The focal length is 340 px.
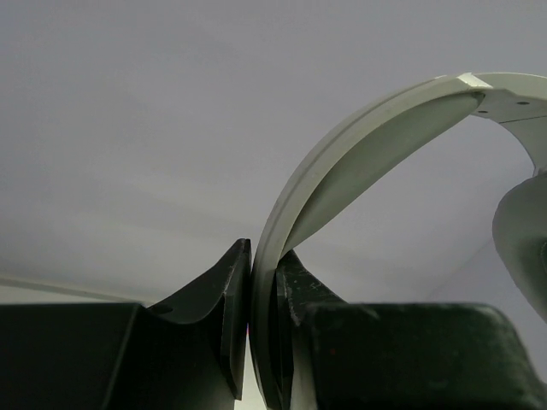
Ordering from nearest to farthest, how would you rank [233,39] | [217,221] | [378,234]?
[233,39] < [217,221] < [378,234]

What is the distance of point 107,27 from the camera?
44.5 cm

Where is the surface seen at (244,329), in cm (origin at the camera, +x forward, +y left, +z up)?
(11.3, 1.1, -4.1)

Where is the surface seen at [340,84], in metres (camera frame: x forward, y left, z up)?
(0.552, -0.107, 0.207)

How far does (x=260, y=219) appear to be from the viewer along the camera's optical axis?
703 mm

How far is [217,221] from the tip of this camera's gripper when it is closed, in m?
0.55

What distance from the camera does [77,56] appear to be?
1.511ft

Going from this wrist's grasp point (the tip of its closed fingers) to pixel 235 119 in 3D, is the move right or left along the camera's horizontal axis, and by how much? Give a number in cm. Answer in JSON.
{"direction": "left", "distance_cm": 6.2}

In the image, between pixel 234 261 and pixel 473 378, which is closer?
pixel 473 378

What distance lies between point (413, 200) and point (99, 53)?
2.144 ft

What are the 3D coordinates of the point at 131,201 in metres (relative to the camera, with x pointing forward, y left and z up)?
(0.621, 0.270, 0.016)

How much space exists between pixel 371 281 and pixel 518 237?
78.7 centimetres

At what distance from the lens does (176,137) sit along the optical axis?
0.56 meters

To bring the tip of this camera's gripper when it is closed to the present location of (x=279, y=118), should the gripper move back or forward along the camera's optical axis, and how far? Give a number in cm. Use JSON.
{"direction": "forward", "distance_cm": 42.0}

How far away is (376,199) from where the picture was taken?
2.382 feet

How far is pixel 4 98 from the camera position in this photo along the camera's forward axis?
18.78 inches

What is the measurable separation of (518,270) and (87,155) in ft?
1.95

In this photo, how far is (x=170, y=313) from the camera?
0.228 feet

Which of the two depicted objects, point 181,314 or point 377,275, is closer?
point 181,314

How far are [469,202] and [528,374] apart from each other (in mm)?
870

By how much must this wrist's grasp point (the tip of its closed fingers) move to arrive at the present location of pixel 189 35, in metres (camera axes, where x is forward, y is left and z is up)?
(0.319, 0.117, 0.263)

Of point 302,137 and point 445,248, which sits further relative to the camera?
point 445,248

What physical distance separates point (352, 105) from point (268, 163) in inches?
7.07

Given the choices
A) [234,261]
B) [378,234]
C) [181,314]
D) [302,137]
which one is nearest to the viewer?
[181,314]

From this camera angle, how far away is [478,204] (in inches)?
31.19

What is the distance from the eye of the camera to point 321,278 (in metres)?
0.86

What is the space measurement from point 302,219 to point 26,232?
2.288ft
